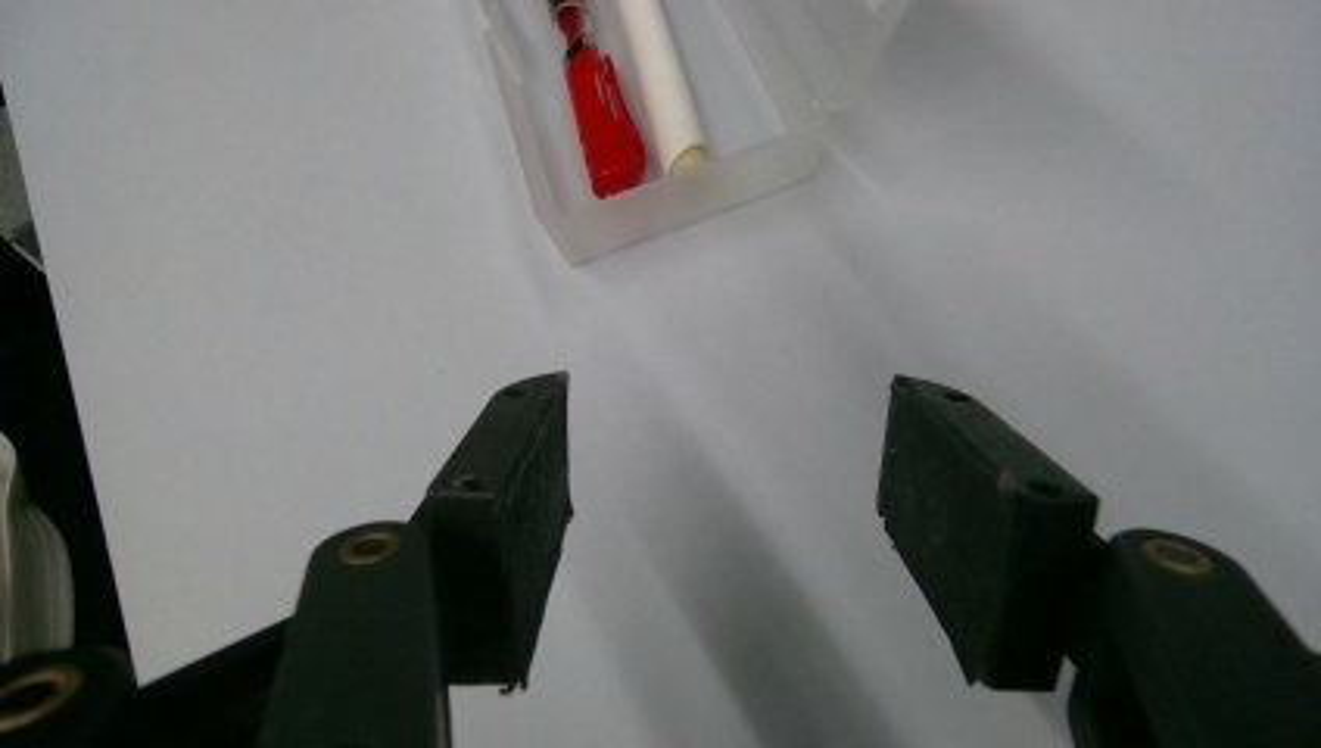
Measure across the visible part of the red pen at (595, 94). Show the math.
Physical size ≈ 1.5 cm
Opposite edges: (570, 101), (621, 88)
Apparent size = √((621 − 570)² + (101 − 88)²) = 53 px
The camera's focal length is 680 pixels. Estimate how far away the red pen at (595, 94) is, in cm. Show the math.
Distance = focal length × physical size / apparent size = 680 × 1.5 / 53 = 19.2 cm
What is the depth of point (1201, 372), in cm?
13.7
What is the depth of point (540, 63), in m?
0.208
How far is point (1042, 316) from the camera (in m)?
0.148
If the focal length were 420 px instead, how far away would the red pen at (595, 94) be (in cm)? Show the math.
Distance = focal length × physical size / apparent size = 420 × 1.5 / 53 = 11.9 cm
